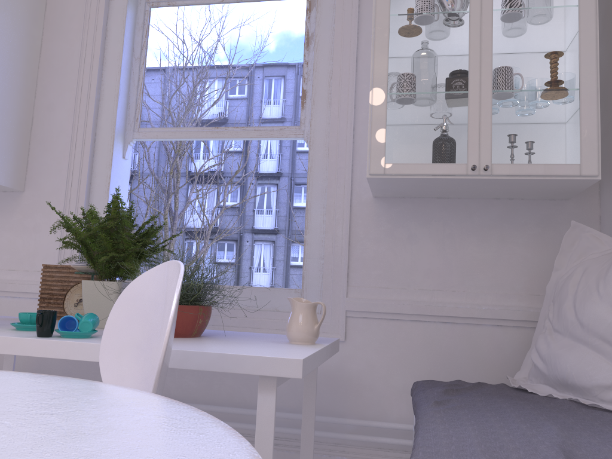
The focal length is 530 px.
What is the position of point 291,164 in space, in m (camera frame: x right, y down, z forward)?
(-0.16, -0.74, 6.00)

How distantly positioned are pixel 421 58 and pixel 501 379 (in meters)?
1.34

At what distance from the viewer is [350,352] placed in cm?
233

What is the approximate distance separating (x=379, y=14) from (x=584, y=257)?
1.22 meters

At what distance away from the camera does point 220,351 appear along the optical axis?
142cm

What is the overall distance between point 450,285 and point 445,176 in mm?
551

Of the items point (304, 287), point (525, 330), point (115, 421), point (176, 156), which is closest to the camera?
point (115, 421)

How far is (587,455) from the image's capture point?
110 cm

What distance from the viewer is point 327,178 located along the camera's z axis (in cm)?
248

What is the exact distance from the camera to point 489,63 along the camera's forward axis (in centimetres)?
198

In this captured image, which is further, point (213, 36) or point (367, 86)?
point (213, 36)

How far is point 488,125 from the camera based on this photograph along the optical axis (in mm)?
1949

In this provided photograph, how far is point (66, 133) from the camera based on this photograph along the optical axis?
8.99ft

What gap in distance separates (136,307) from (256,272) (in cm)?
467

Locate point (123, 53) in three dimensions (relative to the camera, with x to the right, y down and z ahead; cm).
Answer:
(-96, -93, 279)

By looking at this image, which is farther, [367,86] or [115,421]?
[367,86]

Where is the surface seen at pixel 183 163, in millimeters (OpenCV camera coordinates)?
(-1441, -779, 6250)

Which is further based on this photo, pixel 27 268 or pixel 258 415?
pixel 27 268

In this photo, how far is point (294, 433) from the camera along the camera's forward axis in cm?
226

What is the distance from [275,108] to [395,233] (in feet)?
2.99

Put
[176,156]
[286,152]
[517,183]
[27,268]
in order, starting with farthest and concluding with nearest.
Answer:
[286,152], [176,156], [27,268], [517,183]

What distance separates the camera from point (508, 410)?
152 cm

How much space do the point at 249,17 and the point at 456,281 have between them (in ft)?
5.63
